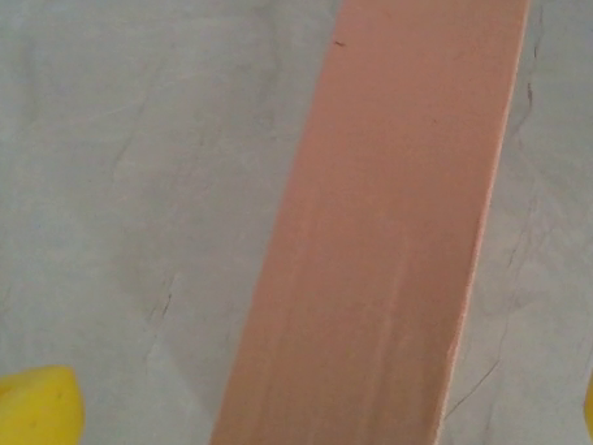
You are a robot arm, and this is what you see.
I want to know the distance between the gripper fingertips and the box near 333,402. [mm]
6 mm
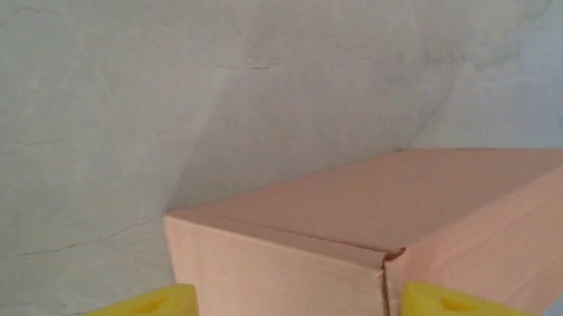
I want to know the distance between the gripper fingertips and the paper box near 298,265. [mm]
16 mm
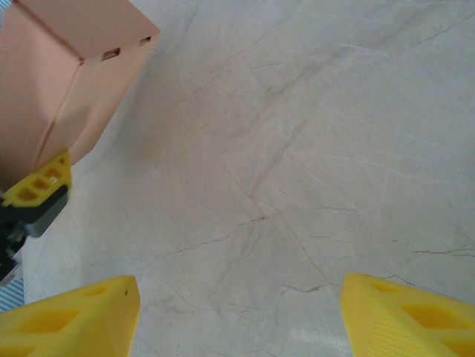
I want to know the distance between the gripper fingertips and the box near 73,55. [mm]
141 mm
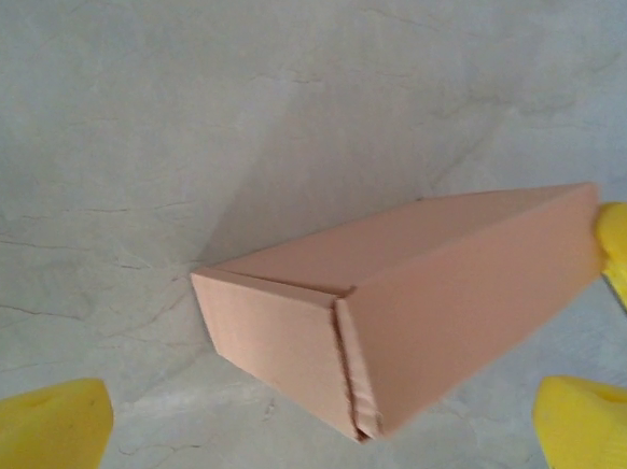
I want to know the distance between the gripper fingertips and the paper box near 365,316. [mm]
24 mm
